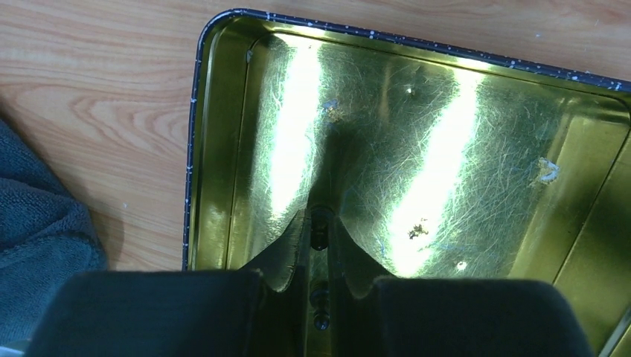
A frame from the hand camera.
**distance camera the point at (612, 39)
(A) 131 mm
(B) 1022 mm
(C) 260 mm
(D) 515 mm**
(A) 131 mm

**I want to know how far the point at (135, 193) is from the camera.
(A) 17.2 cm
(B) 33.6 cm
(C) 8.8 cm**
(A) 17.2 cm

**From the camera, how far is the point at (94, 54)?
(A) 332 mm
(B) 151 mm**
(B) 151 mm

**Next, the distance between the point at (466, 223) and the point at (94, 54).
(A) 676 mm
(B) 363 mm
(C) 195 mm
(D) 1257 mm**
(C) 195 mm

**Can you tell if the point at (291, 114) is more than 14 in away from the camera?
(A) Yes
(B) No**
(B) No

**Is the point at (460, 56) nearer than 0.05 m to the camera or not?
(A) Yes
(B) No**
(B) No

